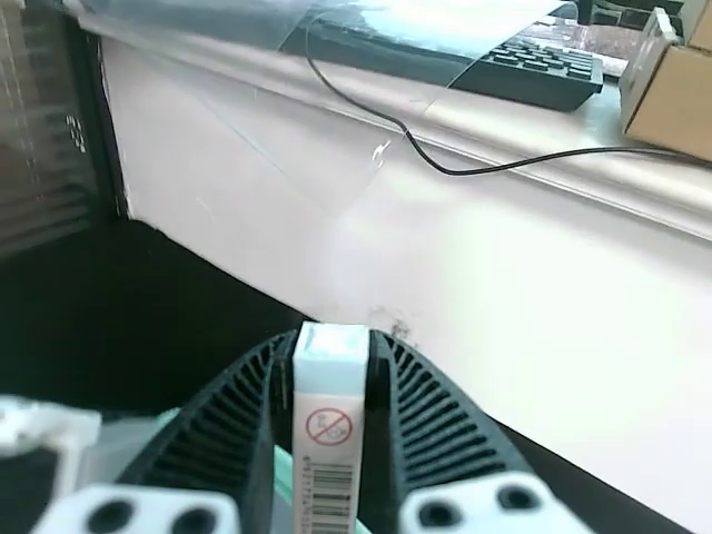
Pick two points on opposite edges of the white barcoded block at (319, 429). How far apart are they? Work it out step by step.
Actual span: about 1.7 cm
Endpoints: (293, 428), (363, 431)
Apparent span = sqrt((363 - 293)^2 + (431 - 428)^2) = 70 px
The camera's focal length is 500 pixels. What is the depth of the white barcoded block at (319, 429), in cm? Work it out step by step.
Distance from the camera = focal length * actual span / apparent span = 500 * 1.7 / 70 = 12.1 cm
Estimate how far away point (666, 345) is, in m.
0.345
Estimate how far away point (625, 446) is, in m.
0.404
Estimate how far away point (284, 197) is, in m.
0.496
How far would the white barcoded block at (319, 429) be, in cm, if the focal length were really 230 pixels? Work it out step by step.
Distance from the camera = focal length * actual span / apparent span = 230 * 1.7 / 70 = 5.6 cm
